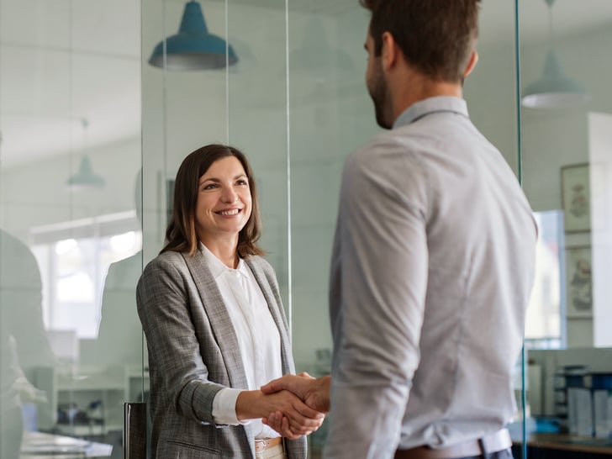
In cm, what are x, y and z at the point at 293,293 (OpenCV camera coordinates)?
(-4, 23, 332)

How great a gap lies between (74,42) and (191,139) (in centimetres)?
48

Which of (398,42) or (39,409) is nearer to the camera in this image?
(398,42)

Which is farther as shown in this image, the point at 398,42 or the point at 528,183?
the point at 528,183

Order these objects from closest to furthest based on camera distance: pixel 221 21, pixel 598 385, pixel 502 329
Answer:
pixel 502 329 < pixel 598 385 < pixel 221 21

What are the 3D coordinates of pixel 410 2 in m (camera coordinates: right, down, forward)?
(0.16, -0.34, 1.42)

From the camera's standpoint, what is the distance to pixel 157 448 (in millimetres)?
2223

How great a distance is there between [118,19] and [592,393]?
1773 millimetres

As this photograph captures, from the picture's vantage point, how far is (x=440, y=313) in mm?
1338

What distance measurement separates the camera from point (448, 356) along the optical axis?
4.41 ft

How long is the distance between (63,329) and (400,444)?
5.11 feet

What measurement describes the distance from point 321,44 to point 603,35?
1177mm

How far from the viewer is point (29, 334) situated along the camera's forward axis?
2.64 metres

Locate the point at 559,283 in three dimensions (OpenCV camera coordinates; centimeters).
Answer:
(72, 15, 266)

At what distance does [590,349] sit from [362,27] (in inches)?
62.3

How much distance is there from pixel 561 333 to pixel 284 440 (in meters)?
0.86

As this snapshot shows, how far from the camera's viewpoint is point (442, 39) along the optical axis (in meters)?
1.42

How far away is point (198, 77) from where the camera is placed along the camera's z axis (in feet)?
10.1

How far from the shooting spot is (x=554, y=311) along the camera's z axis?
104 inches

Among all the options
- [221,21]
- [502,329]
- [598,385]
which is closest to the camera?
[502,329]

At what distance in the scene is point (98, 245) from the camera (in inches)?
109

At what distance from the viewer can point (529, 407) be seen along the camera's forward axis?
2688 mm

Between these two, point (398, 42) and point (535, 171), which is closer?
point (398, 42)
